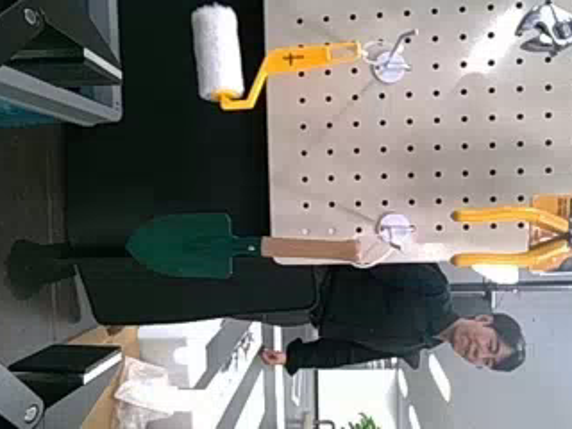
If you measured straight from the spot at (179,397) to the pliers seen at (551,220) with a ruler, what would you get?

207.4cm

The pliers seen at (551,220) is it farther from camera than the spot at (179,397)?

no

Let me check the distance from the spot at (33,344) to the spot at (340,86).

44.6cm

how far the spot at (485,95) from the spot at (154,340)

207.5cm

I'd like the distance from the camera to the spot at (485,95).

40.0cm

